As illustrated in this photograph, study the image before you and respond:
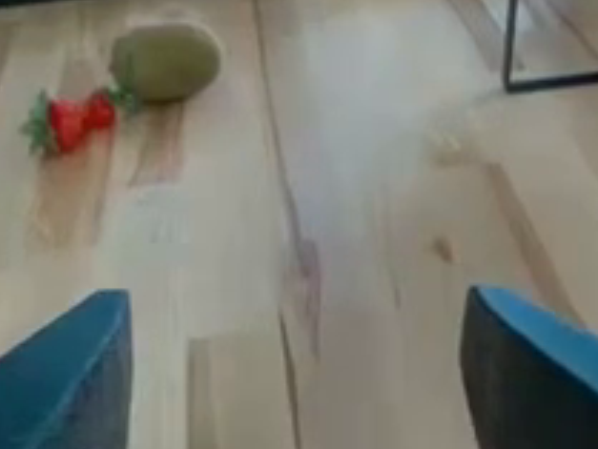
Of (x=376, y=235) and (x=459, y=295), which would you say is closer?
(x=459, y=295)

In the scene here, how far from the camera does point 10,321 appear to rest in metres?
0.450

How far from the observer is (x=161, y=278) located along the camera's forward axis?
0.469 m

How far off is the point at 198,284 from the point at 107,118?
0.173 meters

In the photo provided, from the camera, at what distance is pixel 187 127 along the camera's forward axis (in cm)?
58.2

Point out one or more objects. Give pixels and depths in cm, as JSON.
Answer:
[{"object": "kiwi", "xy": [164, 58], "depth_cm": 59.0}]

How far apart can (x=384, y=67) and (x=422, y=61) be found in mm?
25

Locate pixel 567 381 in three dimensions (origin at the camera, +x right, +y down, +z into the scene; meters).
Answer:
(0.023, 0.014, 0.083)

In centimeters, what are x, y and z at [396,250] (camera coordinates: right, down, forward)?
(4.8, 1.2, 47.3)

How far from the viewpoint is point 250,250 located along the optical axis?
0.481 m

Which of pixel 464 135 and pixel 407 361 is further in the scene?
pixel 464 135

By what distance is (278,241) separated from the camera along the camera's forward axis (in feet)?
1.593

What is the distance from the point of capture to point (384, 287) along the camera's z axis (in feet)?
1.485

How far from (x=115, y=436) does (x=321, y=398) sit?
31.1cm

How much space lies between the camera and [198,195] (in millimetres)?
524

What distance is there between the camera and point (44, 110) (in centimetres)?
59.6

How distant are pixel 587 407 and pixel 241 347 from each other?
0.353m

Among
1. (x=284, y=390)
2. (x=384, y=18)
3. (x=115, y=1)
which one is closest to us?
(x=284, y=390)
